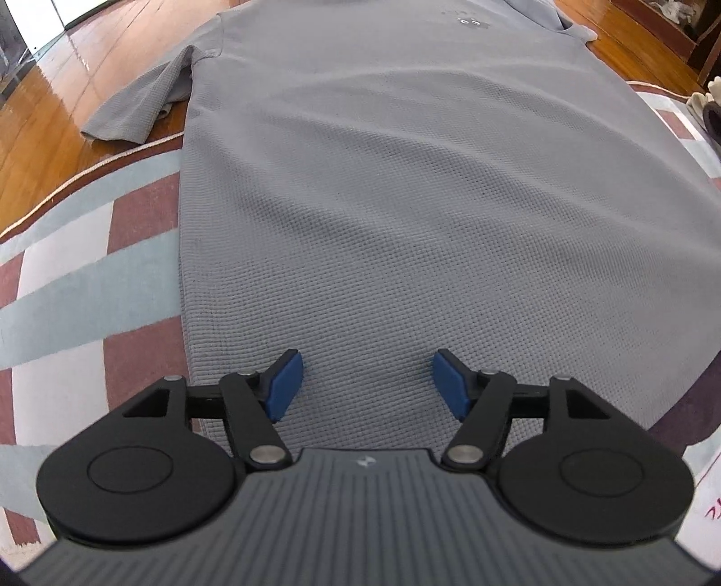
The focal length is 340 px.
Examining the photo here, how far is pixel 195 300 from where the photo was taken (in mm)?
176

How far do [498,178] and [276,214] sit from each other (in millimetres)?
144

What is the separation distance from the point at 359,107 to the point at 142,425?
24.5cm

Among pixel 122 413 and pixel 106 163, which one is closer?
pixel 122 413

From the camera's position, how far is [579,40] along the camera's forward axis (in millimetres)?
324

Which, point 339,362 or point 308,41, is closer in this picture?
point 339,362

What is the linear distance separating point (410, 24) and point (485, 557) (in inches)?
17.48

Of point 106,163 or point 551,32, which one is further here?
point 551,32

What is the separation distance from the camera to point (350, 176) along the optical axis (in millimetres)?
206

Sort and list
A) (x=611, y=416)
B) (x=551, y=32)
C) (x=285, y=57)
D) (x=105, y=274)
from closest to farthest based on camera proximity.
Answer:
(x=611, y=416)
(x=105, y=274)
(x=285, y=57)
(x=551, y=32)

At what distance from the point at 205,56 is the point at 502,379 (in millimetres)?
387

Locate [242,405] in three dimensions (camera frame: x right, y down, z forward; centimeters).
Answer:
(-3.2, 3.1, 8.0)

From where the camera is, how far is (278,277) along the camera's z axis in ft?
0.591

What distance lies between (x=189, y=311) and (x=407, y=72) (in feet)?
0.829

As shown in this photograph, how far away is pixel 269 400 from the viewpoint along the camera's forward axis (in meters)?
0.095

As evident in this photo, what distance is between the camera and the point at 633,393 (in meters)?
0.148

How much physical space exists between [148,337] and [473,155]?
245mm

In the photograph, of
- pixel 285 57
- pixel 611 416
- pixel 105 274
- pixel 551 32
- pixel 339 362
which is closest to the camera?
pixel 611 416

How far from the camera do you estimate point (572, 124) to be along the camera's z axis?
23.0 cm

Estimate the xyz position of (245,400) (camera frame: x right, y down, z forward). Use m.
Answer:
(-0.032, 0.031, 0.082)

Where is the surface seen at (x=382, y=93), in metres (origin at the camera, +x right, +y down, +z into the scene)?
(0.013, -0.155, 0.240)

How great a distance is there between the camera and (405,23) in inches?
12.11

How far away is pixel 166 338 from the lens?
7.04 inches
